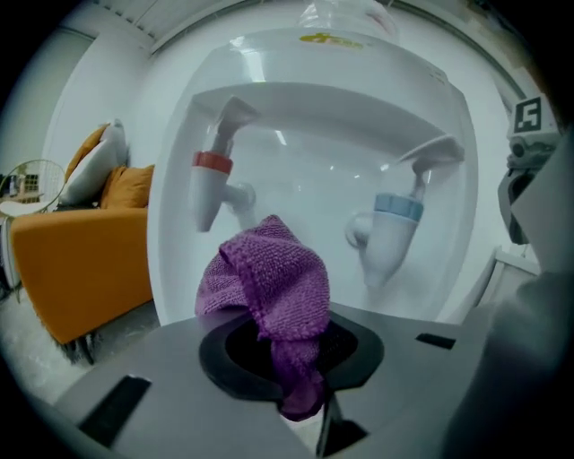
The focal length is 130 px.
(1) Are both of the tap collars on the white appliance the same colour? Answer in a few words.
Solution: No, they differ.
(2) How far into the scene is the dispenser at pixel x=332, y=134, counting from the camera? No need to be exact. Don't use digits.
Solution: three hundred ninety-four millimetres
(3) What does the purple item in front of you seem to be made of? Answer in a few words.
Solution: Woven or knitted fabric
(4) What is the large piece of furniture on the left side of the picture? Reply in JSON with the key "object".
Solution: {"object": "orange sofa"}
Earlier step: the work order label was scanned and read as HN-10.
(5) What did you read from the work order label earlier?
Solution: The work order label read HN-10.
